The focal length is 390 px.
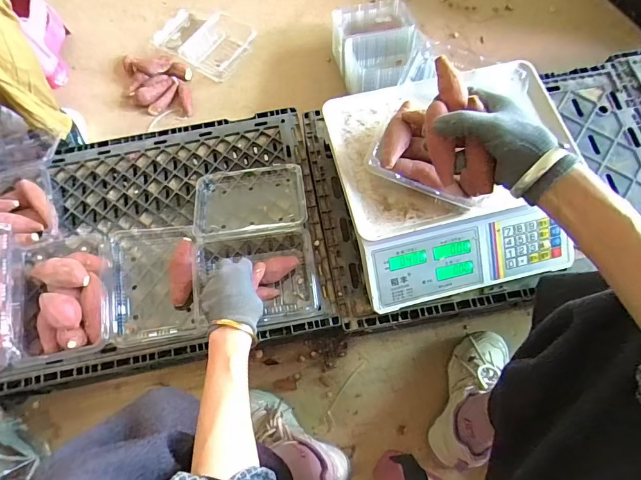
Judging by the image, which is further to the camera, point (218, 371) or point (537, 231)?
point (537, 231)

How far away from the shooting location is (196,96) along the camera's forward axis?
0.997m

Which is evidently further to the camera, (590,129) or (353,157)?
(590,129)

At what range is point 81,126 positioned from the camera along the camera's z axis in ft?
3.175

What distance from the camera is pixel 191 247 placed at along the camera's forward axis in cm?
58.4

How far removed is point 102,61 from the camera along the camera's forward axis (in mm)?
1042

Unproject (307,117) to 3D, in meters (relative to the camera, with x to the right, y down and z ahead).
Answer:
(-0.023, -0.226, 0.711)

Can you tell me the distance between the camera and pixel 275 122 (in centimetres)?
69.8

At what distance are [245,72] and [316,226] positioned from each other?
57.6 centimetres

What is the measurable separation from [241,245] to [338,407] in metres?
0.385

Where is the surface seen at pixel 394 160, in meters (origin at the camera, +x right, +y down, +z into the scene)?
(0.095, -0.102, 0.497)

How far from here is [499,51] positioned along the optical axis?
3.424ft

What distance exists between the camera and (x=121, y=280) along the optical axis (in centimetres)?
58.2

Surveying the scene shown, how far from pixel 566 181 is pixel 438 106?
0.439 feet

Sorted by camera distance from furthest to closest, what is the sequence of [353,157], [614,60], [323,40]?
1. [323,40]
2. [614,60]
3. [353,157]

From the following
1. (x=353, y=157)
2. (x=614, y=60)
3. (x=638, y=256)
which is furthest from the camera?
(x=614, y=60)

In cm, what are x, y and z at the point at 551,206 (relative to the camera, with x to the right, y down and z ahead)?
(20.4, -2.9, 34.3)

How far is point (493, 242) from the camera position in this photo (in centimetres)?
57.6

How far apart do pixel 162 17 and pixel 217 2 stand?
160 mm

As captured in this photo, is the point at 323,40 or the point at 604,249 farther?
the point at 323,40

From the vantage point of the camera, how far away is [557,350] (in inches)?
15.24

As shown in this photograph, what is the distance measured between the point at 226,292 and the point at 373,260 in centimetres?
21.0

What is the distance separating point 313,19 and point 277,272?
32.30 inches
